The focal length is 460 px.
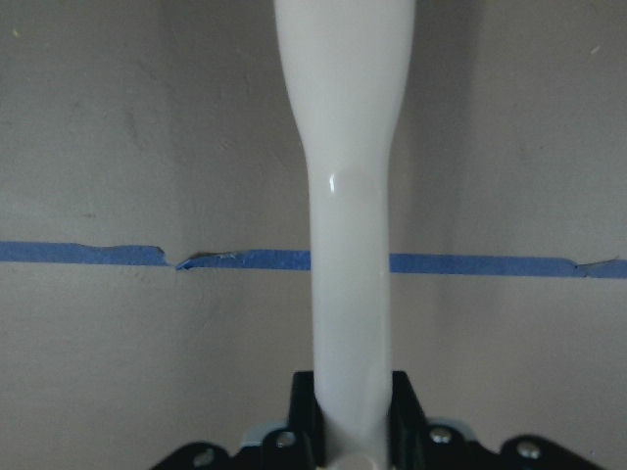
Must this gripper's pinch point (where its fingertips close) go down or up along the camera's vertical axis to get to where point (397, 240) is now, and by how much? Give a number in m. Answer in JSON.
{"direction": "up", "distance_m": 0.056}

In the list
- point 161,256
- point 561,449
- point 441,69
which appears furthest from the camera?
point 161,256

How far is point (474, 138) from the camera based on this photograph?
0.188 metres

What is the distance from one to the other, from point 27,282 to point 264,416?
13.3 centimetres

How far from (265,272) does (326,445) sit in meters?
0.092

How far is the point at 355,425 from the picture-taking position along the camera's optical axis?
0.132 meters

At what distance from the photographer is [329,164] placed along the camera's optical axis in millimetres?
129

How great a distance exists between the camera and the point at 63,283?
21.0cm

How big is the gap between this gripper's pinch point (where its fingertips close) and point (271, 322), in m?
0.070

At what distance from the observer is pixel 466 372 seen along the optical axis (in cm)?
23.2

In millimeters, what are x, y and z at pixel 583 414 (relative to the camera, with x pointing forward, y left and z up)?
(244, -145, -96)

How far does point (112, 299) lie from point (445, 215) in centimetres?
15.8

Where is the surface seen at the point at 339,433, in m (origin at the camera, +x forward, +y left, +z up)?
(0.132, -0.007, -0.057)

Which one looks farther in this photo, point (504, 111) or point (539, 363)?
point (539, 363)

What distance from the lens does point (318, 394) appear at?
13.5 centimetres

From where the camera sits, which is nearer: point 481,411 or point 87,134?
point 87,134

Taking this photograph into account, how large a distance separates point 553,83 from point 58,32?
0.193 meters

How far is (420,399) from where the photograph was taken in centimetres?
23.8

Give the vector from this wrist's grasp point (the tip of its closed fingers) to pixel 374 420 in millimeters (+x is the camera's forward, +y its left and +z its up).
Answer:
(-28, -5, 4)

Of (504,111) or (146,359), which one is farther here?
(146,359)

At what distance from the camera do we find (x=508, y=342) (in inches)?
8.89

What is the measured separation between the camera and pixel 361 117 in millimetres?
125

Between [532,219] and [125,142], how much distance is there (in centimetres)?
17.8

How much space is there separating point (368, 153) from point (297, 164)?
0.221 ft

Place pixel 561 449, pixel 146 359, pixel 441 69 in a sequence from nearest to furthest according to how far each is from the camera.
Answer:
pixel 561 449
pixel 441 69
pixel 146 359

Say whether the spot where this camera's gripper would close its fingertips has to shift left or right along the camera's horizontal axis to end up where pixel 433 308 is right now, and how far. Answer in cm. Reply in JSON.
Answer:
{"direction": "right", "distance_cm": 4.5}

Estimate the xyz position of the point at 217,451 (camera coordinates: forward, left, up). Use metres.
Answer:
(0.108, 0.023, -0.051)
